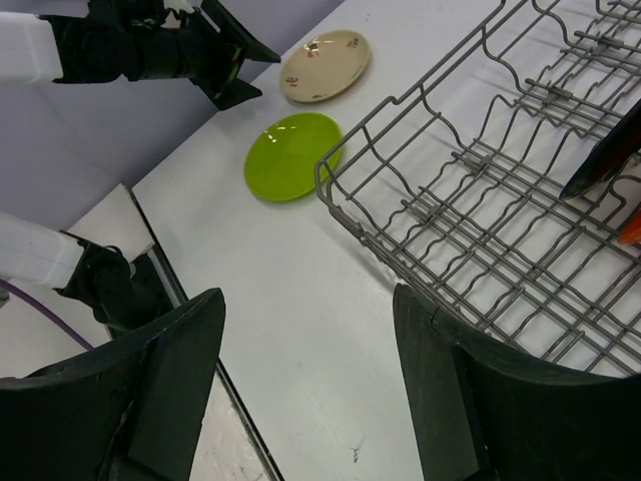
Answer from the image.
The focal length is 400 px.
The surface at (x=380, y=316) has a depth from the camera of 41cm.
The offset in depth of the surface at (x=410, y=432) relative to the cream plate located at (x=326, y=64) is -28cm.
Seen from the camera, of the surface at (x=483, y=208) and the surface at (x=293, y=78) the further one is the surface at (x=293, y=78).
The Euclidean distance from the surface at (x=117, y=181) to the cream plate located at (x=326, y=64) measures 42cm.
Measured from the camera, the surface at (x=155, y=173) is 68cm away.
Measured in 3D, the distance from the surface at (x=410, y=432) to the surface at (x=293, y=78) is 54cm.
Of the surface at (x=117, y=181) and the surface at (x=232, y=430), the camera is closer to the surface at (x=232, y=430).
